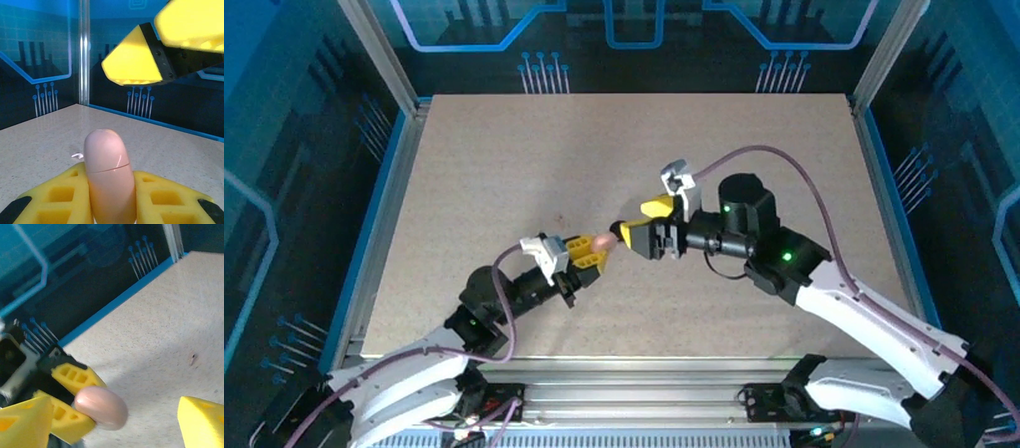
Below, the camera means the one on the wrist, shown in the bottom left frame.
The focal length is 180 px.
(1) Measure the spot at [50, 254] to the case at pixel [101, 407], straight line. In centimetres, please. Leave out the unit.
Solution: 60.1
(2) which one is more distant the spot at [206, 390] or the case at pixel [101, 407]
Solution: spot at [206, 390]
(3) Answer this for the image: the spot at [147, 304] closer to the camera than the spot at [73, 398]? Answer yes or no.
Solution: No.
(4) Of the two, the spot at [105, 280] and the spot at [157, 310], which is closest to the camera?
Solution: spot at [157, 310]
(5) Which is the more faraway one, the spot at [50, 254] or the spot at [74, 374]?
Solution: spot at [50, 254]
